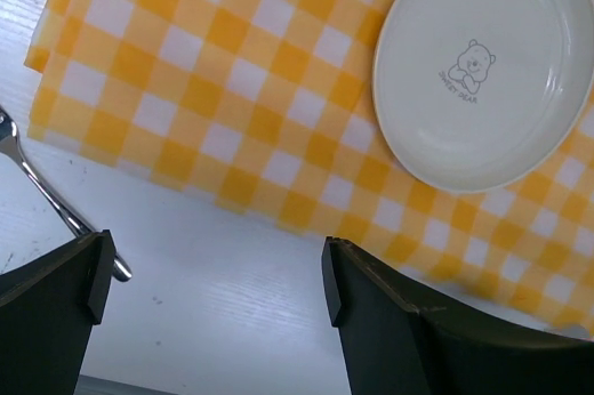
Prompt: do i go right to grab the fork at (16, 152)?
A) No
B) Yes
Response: A)

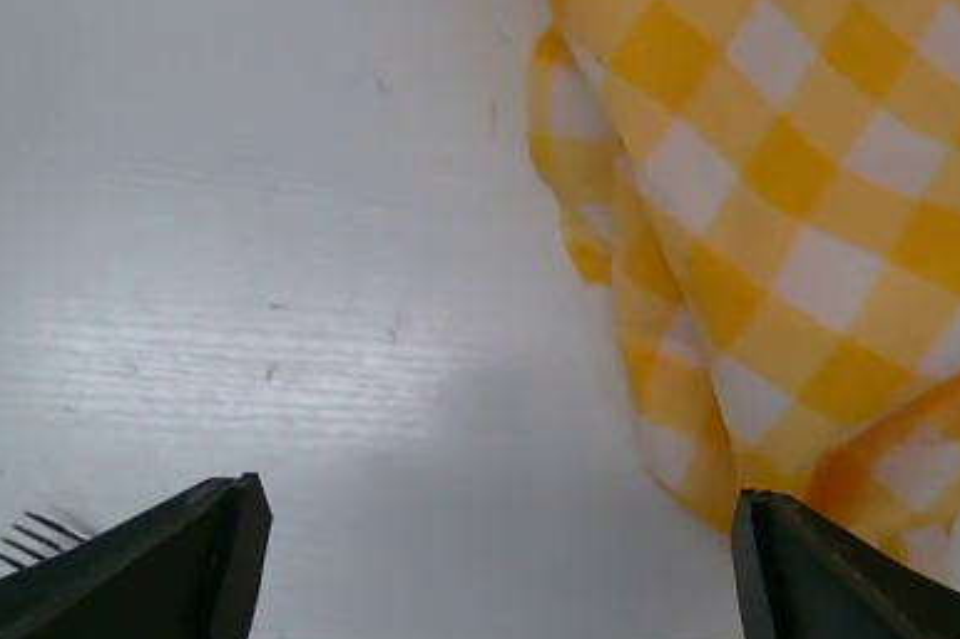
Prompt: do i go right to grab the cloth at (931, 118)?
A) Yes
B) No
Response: A)

